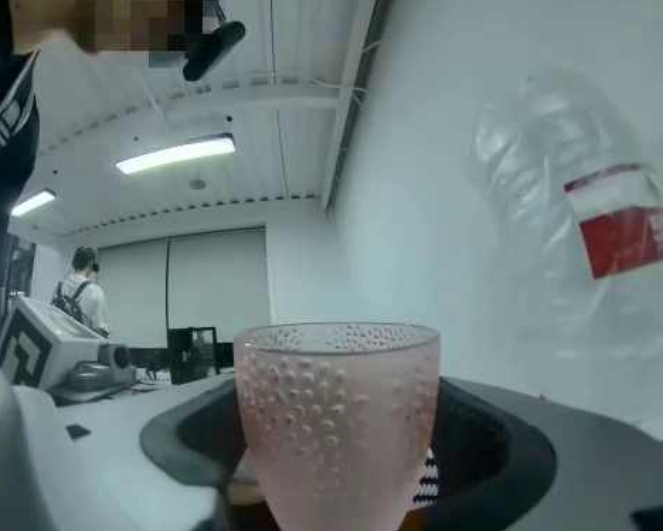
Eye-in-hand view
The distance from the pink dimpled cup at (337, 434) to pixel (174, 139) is 269 cm.
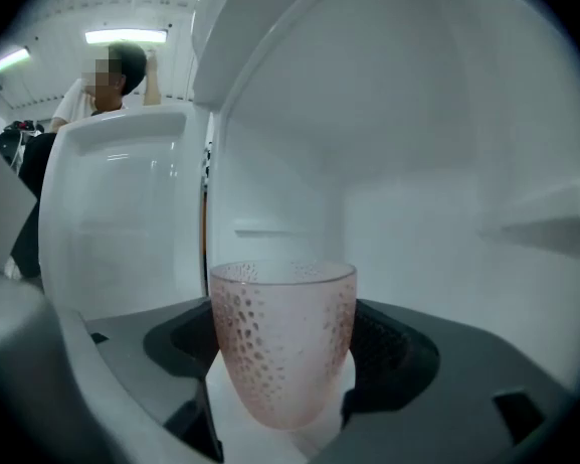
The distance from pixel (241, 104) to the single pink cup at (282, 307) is 19 cm.
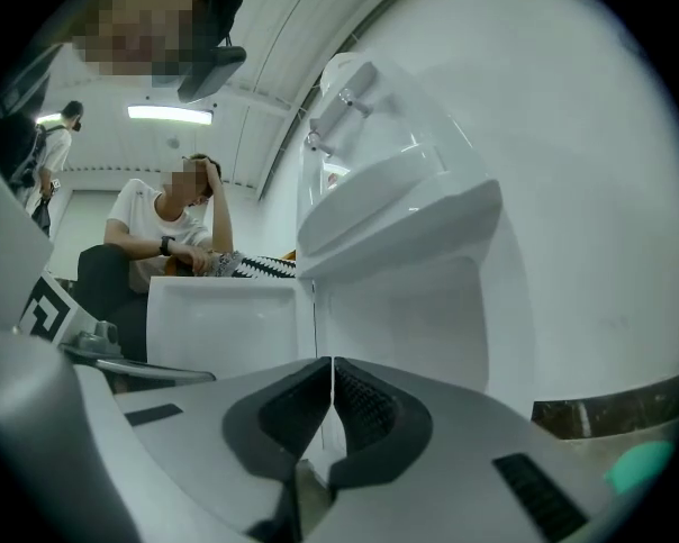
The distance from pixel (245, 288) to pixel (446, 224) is 29 cm.
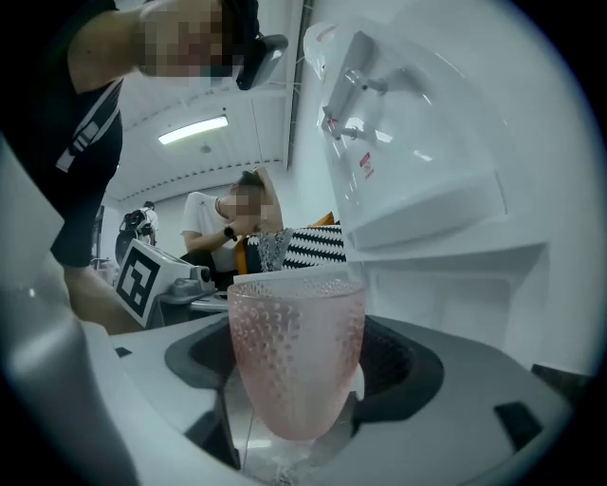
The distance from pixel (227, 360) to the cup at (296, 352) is 4 cm.
